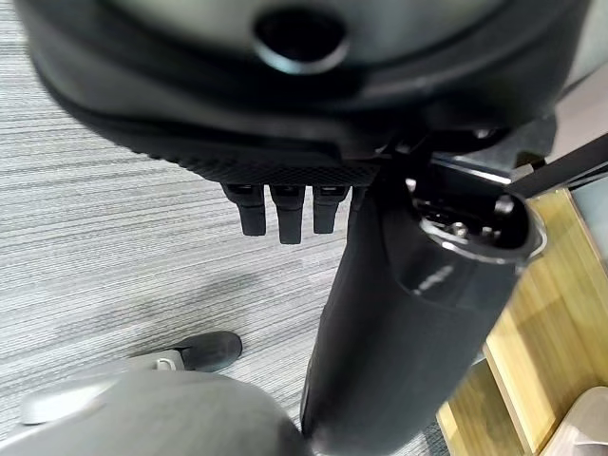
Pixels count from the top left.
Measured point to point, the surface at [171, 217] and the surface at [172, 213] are 0.8cm apart.
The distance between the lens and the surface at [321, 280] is 61.7cm.
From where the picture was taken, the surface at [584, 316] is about 48.1cm away.
